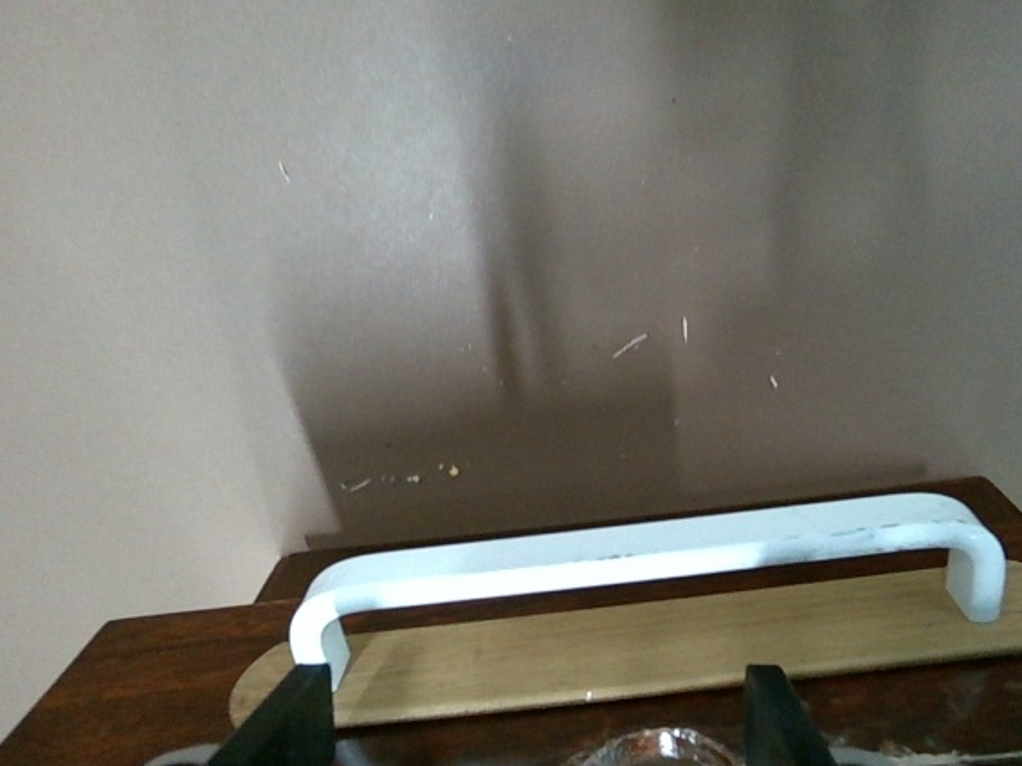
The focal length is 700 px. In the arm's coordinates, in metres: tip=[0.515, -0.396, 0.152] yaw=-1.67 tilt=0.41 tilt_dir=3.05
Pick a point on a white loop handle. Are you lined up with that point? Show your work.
White loop handle: pixel (647, 565)
Going straight down, the gripper lands at: (554, 388)
Error right in the image ~ 0.025 m
Error up in the image ~ 0.029 m, after correcting for the viewing angle (in raw pixels, the point is below the landing spot)
Image right, in the arm's axes = (cos(yaw), sin(yaw)) = (cos(-1.67), sin(-1.67)) = (-0.099, -0.995)
Image up, in the arm's axes = (-sin(yaw), cos(yaw)) = (0.995, -0.099)
Move = error right * image right + error up * image up = 0.025 * (-0.099, -0.995) + 0.029 * (0.995, -0.099) = (0.026, -0.028) m
Goal = tip + move = (0.515, -0.396) + (0.026, -0.028) = (0.541, -0.424) m
Length of the move = sqrt(0.026**2 + (-0.028)**2) = 0.038 m
Lined up (within 0.02 m)? 0.038 >= 0.02, so no
